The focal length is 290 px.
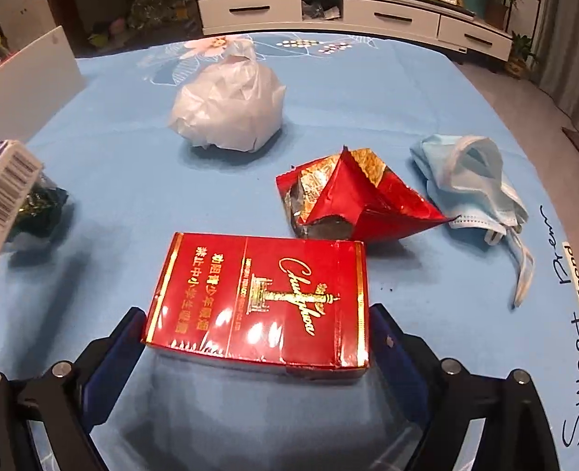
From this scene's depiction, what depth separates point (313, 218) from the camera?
13.2cm

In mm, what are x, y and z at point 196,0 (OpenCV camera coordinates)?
(-497, -1378, 1174)

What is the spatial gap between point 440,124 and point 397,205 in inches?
6.10

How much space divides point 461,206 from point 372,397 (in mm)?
109

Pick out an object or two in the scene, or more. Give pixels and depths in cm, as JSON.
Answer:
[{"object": "TV cabinet", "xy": [356, 13], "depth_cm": 123.7}, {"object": "red foil wrapper", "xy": [351, 203], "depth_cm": 12.1}, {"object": "blue face mask", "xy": [476, 180], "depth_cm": 12.9}, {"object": "red cigarette pack", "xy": [263, 300], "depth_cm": 10.9}, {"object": "white crumpled bag", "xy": [231, 108], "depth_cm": 15.4}]

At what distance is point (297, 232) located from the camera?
0.150 meters

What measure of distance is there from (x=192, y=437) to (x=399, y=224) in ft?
0.424

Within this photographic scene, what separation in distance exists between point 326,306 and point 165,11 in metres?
2.027

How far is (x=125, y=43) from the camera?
1206mm

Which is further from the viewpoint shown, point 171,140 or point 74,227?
point 171,140

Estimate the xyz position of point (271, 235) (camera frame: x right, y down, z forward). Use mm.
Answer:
(-10, 0, 153)

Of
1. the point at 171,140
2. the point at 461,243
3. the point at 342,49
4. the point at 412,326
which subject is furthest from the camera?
the point at 342,49

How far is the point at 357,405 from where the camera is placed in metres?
0.104

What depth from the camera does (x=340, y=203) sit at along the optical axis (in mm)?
124

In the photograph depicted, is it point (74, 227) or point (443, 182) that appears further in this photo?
point (74, 227)

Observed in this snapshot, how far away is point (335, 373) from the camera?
99mm

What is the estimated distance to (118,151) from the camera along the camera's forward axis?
20.4 centimetres

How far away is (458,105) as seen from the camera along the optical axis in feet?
0.785
